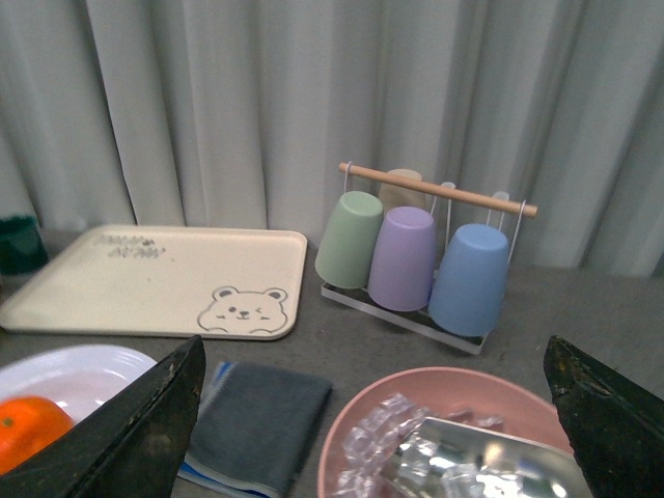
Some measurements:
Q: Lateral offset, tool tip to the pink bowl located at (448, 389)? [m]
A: Estimate: 0.089 meters to the right.
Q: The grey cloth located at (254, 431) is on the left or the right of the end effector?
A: I'm going with left.
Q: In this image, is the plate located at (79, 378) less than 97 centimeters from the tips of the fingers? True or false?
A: true
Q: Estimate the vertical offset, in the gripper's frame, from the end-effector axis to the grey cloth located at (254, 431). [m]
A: Move 0.265 meters down.
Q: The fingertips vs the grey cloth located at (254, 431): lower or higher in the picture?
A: The fingertips are higher in the picture.
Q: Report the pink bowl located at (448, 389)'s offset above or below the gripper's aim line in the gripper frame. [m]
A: Shift 0.202 meters down.
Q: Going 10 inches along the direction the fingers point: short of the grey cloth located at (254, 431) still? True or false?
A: false
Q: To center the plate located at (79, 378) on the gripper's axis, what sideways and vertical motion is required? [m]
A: It's 0.273 meters to the left and 0.256 meters down.
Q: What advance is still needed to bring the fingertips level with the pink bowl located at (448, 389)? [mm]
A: That'd be 167 millimeters.
